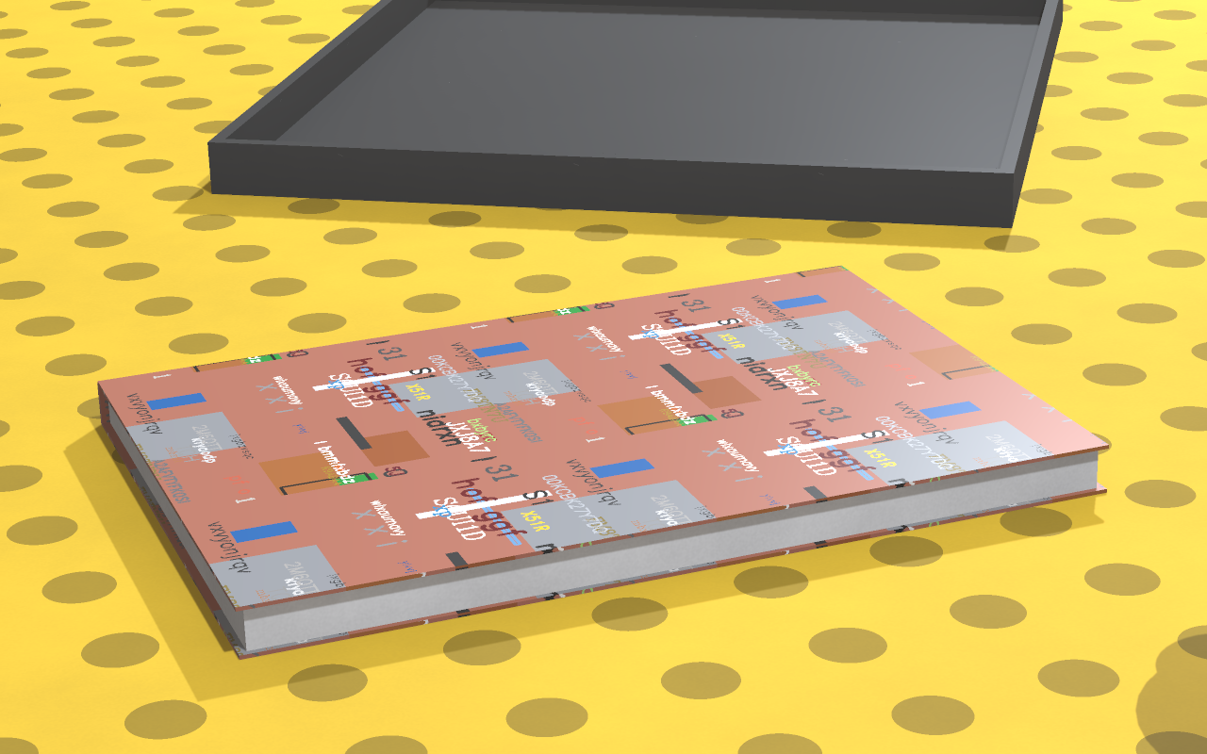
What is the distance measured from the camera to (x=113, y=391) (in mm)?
708

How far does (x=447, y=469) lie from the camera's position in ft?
2.15

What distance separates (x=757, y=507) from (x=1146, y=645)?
0.313 feet

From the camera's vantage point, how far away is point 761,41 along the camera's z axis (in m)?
1.07

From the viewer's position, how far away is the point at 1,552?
647 mm

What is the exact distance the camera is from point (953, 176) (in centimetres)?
85.2

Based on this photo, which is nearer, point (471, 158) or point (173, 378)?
point (173, 378)

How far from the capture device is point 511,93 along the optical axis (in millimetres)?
1005

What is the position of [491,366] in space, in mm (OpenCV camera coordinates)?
(-29, -3, 718)

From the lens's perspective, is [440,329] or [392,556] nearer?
[392,556]

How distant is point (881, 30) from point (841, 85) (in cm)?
8.3

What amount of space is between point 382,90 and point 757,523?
0.42 meters

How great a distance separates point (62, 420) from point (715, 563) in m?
0.20

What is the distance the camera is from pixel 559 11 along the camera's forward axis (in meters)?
1.12

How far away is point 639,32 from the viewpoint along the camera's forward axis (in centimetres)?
108.6

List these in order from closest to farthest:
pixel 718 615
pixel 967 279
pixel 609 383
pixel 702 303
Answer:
pixel 718 615 < pixel 609 383 < pixel 702 303 < pixel 967 279

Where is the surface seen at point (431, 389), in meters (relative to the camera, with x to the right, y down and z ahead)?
(-0.044, 0.003, 0.704)
